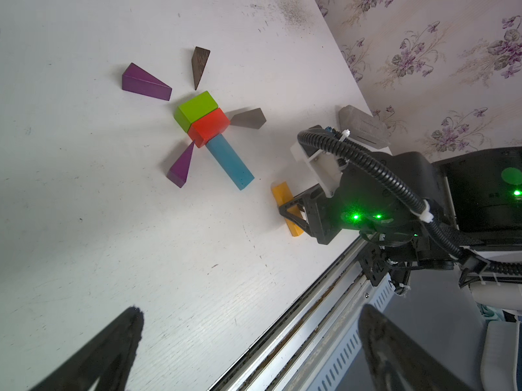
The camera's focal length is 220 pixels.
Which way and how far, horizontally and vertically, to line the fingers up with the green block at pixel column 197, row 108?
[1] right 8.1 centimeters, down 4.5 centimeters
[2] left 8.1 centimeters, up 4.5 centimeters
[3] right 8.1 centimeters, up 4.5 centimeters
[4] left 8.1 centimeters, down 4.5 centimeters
2

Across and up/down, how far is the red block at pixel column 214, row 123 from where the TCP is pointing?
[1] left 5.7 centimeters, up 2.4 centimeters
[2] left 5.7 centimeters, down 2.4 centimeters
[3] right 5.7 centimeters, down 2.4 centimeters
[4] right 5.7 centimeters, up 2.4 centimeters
1

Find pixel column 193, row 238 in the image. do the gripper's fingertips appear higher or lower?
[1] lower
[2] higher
1

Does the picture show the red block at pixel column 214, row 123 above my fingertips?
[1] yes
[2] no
1

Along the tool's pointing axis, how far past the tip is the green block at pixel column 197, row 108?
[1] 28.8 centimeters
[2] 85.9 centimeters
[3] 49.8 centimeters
1

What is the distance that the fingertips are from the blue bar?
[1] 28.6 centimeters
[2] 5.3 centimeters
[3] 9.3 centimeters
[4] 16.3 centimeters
1

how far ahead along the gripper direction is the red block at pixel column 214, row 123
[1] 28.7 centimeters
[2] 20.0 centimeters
1

